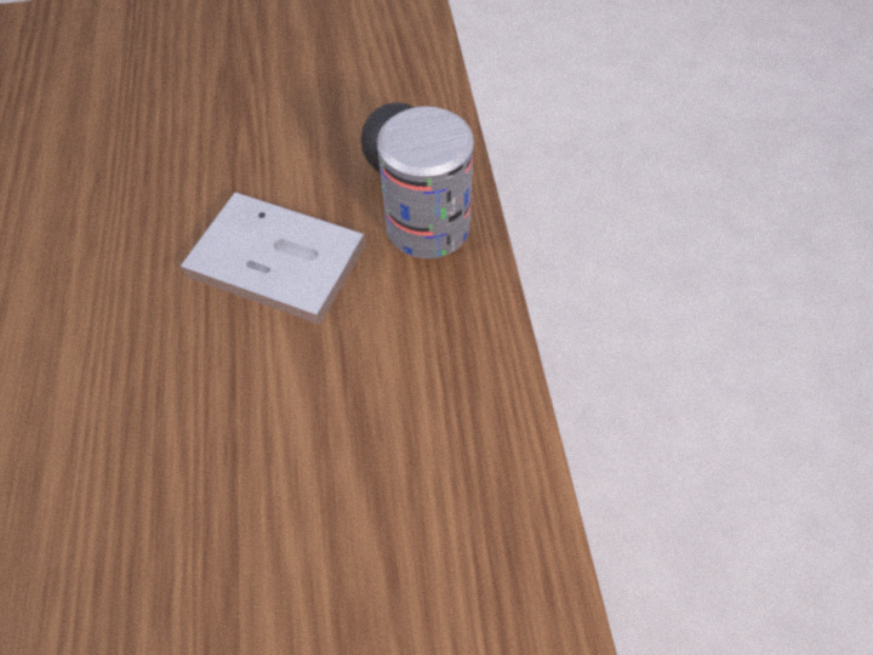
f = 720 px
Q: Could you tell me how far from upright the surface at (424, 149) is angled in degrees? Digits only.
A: 90
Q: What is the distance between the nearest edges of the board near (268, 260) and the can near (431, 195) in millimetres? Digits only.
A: 21
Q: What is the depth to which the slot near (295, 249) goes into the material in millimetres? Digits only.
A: 7
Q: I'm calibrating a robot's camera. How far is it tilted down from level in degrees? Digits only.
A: 58
